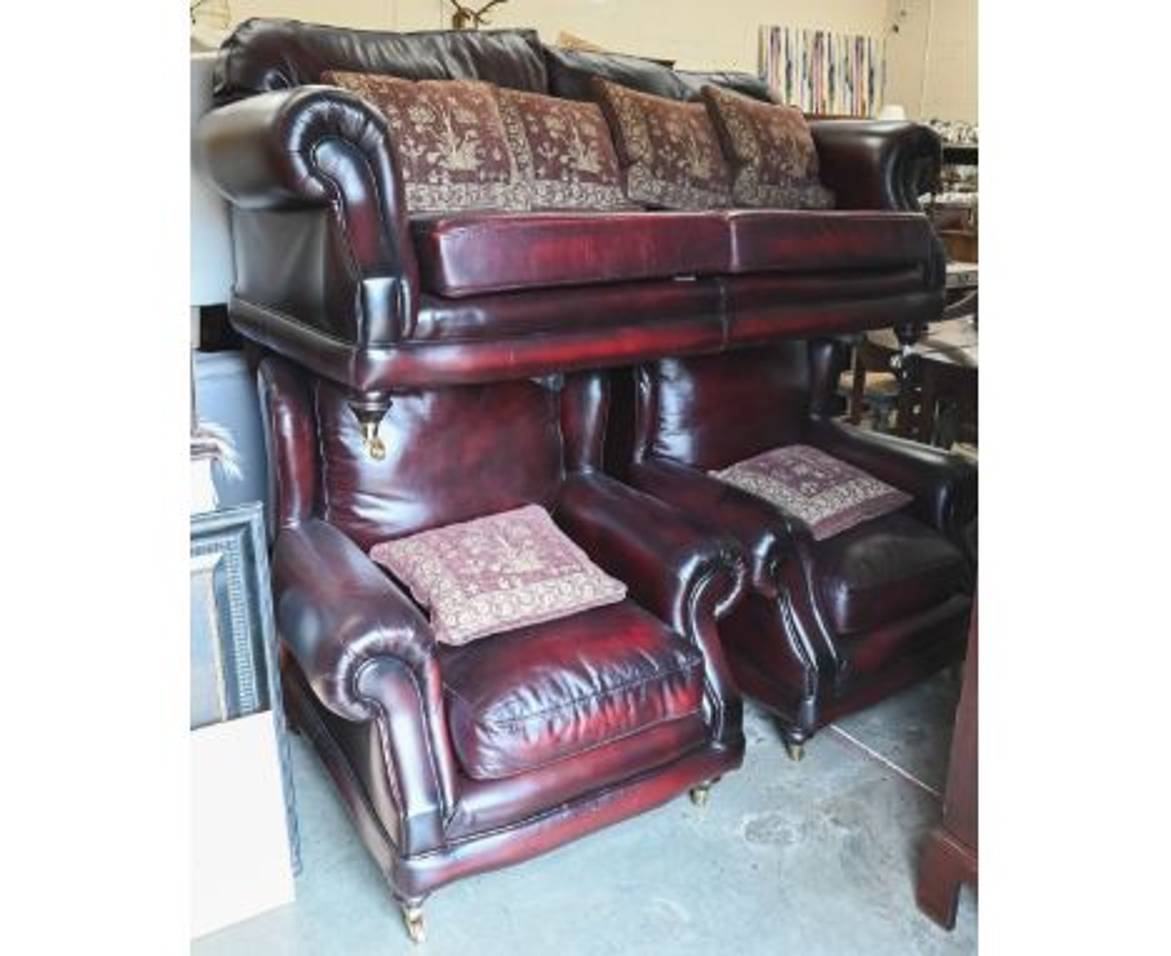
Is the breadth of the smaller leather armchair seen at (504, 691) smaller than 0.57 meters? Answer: no
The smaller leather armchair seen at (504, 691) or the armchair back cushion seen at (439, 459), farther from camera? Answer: the armchair back cushion
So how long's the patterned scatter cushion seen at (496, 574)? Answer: 0.5 meters
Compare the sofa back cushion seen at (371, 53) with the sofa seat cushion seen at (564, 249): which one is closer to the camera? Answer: the sofa seat cushion
